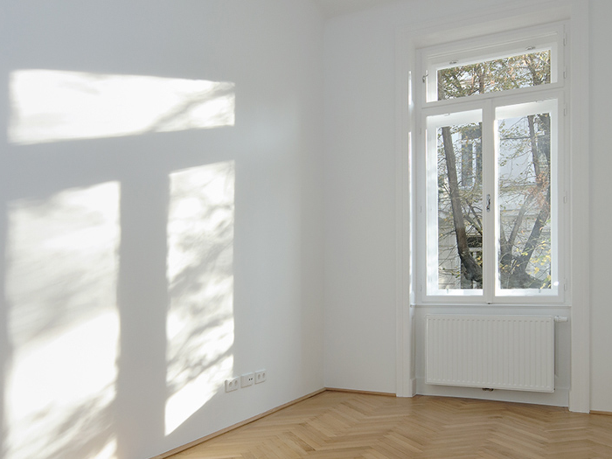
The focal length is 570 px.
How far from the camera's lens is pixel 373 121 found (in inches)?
199

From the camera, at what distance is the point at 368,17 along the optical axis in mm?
5121

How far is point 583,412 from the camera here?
14.0ft

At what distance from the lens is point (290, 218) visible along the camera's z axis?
466cm

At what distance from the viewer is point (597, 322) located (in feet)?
14.0

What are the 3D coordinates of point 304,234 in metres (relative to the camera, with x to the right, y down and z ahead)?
(-0.01, 0.04, 4.87)

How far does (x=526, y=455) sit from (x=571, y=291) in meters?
1.57

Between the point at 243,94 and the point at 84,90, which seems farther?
the point at 243,94

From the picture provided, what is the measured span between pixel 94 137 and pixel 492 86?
11.2 feet

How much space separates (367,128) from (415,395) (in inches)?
92.4

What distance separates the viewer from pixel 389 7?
16.5ft

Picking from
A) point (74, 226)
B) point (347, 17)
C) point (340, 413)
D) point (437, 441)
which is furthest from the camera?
point (347, 17)

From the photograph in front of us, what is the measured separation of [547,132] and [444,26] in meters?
1.22

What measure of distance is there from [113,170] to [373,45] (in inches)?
118

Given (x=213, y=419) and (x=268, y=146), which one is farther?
(x=268, y=146)

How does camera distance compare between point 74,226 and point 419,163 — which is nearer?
point 74,226

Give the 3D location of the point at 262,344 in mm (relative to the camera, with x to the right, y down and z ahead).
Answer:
(-323, 851, 4218)

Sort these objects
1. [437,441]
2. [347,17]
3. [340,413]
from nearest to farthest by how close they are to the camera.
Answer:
[437,441]
[340,413]
[347,17]

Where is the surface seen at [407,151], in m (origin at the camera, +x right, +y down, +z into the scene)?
(0.87, -0.66, 4.89)

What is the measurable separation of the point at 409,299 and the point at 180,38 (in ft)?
9.10

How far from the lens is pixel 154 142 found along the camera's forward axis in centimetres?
324

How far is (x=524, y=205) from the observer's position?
4.73 m

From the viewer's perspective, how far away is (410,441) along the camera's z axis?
11.7 feet
